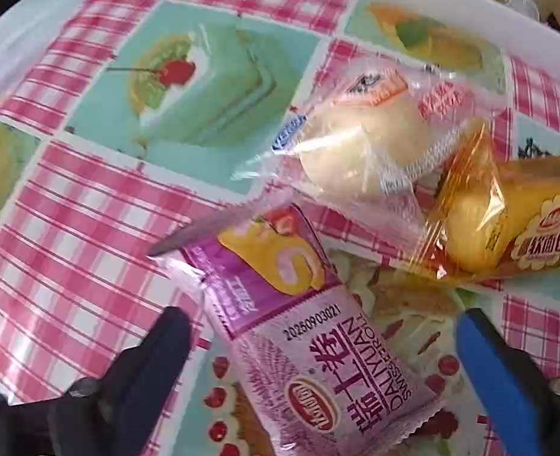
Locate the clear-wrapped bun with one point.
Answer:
(364,142)

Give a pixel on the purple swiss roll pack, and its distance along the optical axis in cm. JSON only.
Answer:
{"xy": [316, 358], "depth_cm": 10.6}

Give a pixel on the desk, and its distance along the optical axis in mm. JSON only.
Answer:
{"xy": [82, 220], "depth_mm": 159}

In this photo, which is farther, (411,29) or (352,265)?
(411,29)

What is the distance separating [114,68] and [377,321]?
20.1cm

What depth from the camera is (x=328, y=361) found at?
0.105m

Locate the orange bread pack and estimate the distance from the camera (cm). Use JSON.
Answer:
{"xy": [520, 214], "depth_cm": 11.9}

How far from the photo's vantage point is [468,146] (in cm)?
13.2

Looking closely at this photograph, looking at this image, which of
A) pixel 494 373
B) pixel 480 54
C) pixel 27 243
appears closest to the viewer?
pixel 494 373

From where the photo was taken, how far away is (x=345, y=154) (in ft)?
0.440

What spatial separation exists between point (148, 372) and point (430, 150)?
123mm

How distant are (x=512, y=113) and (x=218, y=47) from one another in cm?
19.0

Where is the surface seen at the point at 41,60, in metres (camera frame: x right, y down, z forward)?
(-0.172, -0.113, 0.199)

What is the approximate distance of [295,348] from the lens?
0.106 metres

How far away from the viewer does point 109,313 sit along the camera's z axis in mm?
141

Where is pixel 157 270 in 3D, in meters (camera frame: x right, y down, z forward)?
(-0.052, 0.018, 0.151)

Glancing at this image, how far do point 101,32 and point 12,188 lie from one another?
119 millimetres

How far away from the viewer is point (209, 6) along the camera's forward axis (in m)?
0.212

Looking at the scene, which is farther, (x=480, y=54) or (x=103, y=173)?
(x=480, y=54)

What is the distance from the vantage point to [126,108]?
0.184 metres

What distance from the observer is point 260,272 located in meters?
0.112
